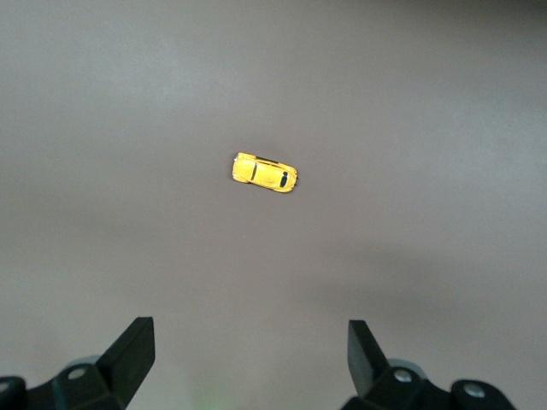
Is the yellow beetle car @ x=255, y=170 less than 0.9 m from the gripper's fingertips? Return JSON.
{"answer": true}
